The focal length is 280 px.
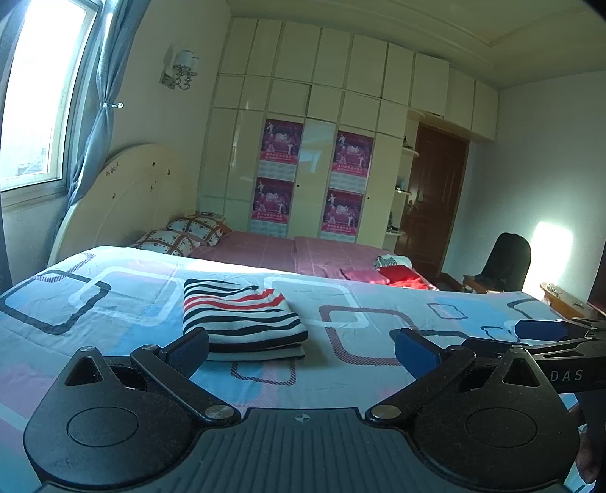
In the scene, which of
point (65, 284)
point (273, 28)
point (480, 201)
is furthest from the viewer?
point (480, 201)

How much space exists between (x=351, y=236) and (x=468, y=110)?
7.181 ft

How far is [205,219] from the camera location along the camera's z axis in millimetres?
2076

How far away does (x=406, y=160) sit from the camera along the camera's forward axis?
323.4 cm

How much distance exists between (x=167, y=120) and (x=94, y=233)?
1111mm

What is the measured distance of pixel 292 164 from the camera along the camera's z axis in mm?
2812

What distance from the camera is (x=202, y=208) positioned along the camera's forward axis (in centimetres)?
289.4

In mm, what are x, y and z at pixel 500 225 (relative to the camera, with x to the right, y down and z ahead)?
(2304, -478, 2744)

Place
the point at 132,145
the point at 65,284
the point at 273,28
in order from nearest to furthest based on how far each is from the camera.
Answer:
1. the point at 65,284
2. the point at 132,145
3. the point at 273,28

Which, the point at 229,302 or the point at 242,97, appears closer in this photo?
the point at 229,302

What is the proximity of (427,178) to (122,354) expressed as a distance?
12.488 ft

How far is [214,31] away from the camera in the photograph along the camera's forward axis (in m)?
1.909

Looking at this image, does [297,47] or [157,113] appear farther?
[297,47]

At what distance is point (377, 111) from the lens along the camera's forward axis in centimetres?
264.6

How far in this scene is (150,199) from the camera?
5.414ft

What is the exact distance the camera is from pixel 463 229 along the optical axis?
346.7cm

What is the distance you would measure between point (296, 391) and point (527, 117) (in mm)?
3601

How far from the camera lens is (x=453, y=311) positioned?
0.805 m

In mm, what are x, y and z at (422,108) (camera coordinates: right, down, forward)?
(1324, -1761, 2638)

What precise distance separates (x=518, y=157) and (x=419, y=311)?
2.974 m

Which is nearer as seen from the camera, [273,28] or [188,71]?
[188,71]

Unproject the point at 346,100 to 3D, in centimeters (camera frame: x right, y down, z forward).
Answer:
(43.6, -172.0, 259.4)

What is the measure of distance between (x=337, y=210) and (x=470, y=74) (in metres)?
2.502
